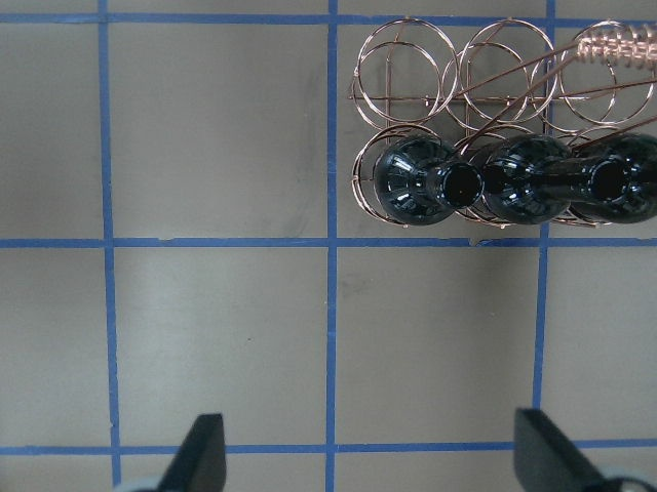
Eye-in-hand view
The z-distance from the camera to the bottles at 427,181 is 12.3 inches.
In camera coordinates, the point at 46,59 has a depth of 19.9 inches.
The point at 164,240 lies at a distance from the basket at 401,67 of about 12.6 inches.
